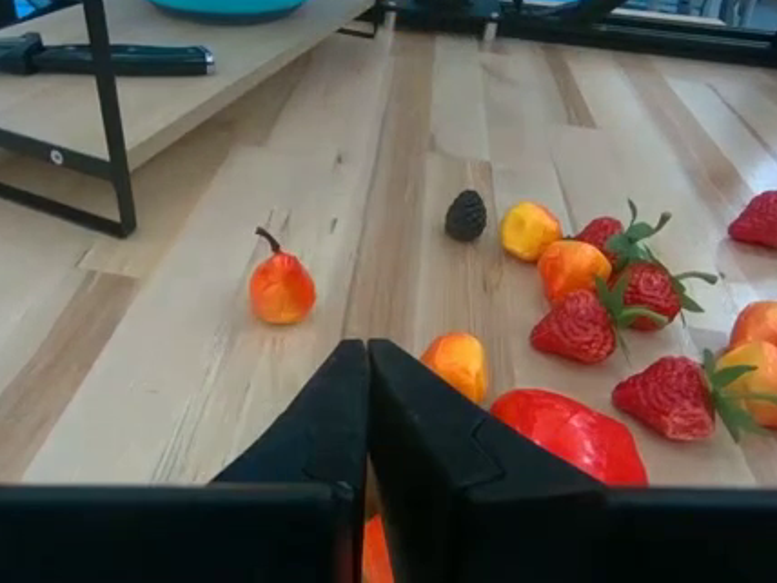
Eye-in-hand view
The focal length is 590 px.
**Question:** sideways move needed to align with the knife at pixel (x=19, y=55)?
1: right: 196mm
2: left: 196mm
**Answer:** 2

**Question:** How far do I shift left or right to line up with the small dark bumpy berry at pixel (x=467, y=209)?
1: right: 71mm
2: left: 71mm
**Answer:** 1

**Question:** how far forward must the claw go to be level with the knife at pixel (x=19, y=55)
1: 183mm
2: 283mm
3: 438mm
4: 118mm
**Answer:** 2

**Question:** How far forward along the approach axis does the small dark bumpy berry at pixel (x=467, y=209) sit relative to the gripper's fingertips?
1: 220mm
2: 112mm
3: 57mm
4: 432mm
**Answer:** 1

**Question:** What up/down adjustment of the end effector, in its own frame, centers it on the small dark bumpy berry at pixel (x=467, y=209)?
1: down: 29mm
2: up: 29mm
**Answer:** 1

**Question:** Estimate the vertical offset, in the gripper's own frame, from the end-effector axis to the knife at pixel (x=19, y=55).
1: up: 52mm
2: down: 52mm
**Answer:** 1

